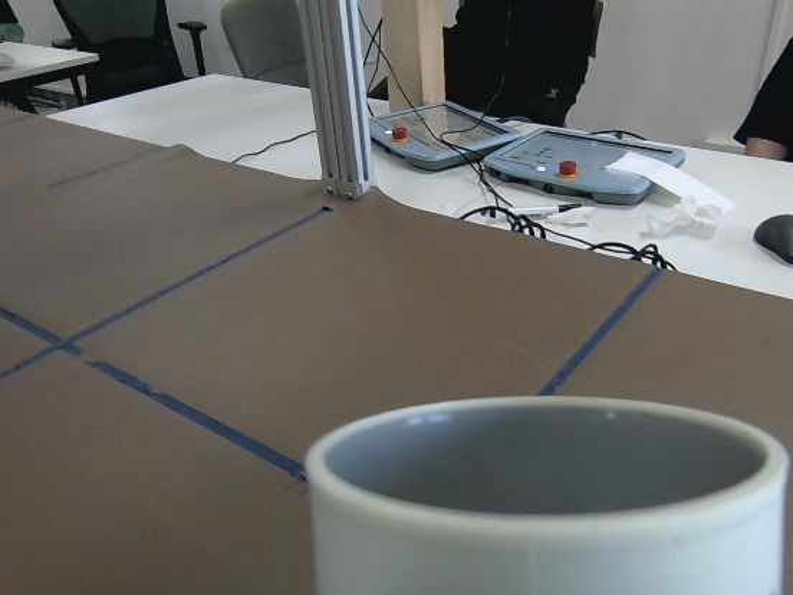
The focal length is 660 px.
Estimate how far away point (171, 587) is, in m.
0.376
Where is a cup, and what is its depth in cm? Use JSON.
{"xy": [512, 542], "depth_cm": 9.8}
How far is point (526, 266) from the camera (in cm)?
68.7
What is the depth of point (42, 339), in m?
0.596
